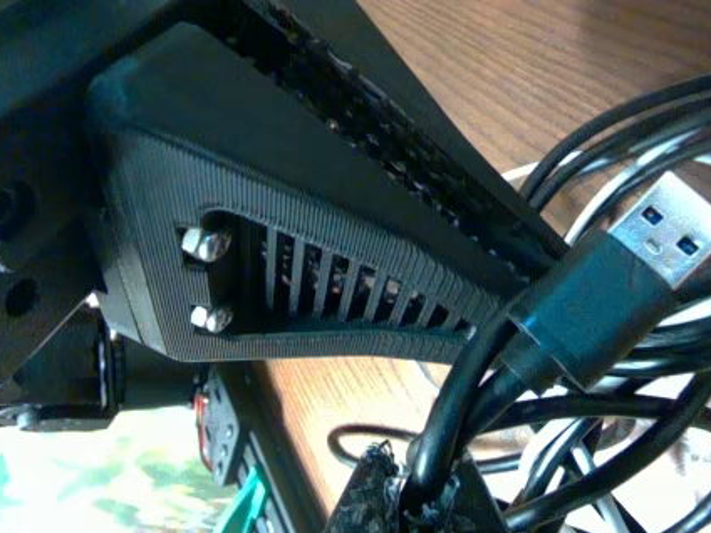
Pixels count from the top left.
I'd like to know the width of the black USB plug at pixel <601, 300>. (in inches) roughly 0.7 inches
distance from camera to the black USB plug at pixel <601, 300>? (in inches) roughly 3.3 inches
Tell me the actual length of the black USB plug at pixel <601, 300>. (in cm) roughly 4.0 centimeters
